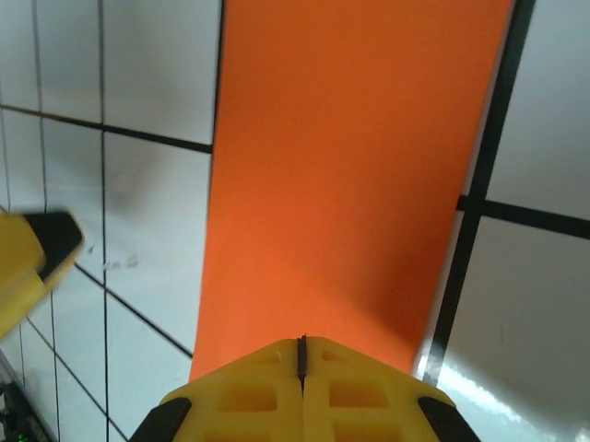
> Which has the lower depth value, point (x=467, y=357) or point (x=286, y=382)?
point (x=286, y=382)
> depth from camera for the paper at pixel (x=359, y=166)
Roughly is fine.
11 cm
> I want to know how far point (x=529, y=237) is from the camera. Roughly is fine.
8 cm
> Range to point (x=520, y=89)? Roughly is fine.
8 cm
